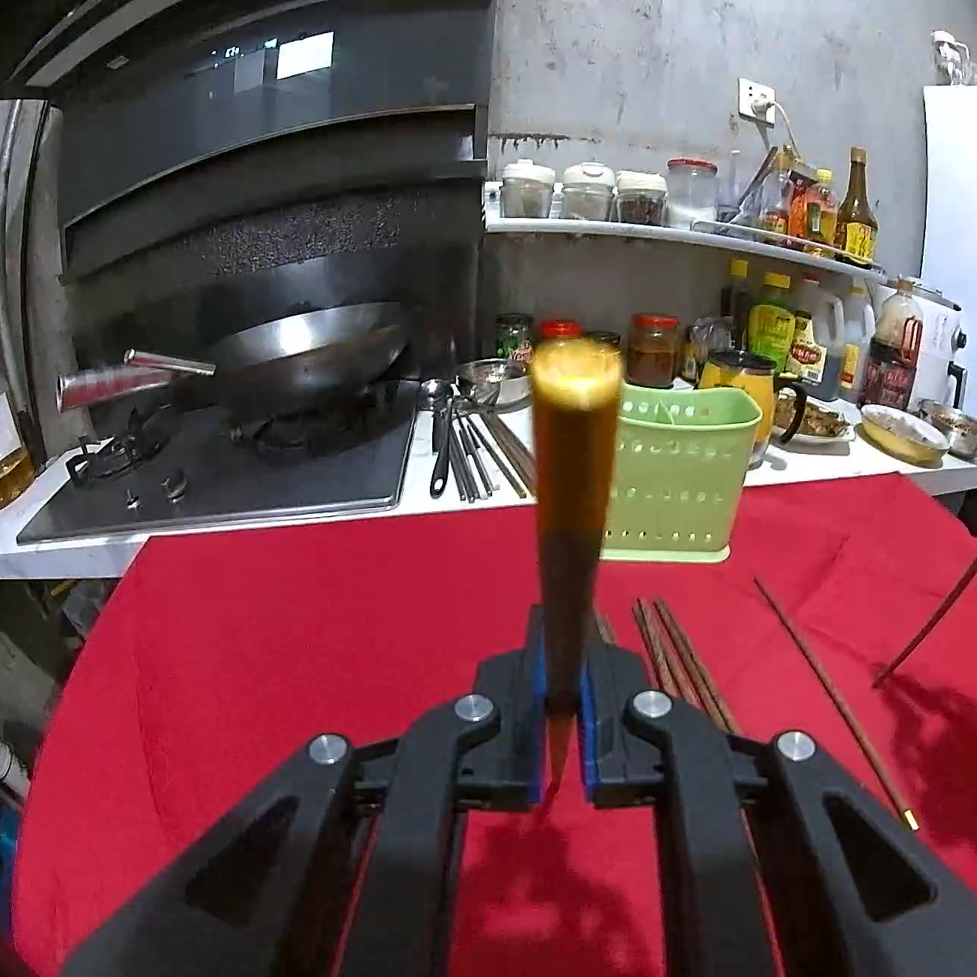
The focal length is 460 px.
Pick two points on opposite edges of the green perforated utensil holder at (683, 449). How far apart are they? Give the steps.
Actual size ≈ 15.4 cm
Opposite edges: (672, 560), (693, 390)
Apparent size = sqrt((693 - 672)^2 + (560 - 390)^2) = 171 px
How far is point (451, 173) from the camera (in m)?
0.591
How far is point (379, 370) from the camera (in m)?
0.543
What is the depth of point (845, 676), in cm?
27.6
